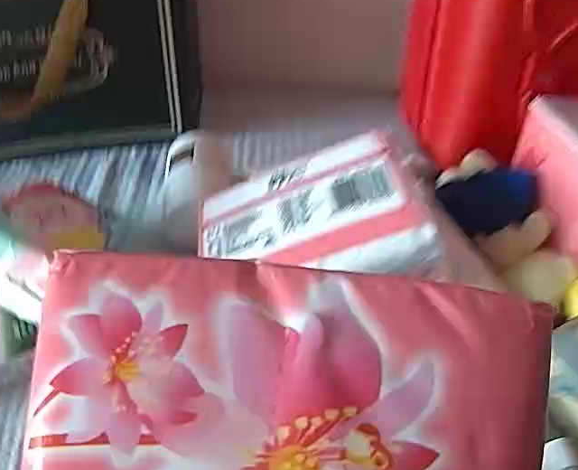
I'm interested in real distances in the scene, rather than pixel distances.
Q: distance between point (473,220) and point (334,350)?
26.9 centimetres
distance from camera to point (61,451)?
7.6 centimetres
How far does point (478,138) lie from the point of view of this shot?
35.1 centimetres
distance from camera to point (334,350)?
8.1 centimetres
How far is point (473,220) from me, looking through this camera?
32.6 centimetres
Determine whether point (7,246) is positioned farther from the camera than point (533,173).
no
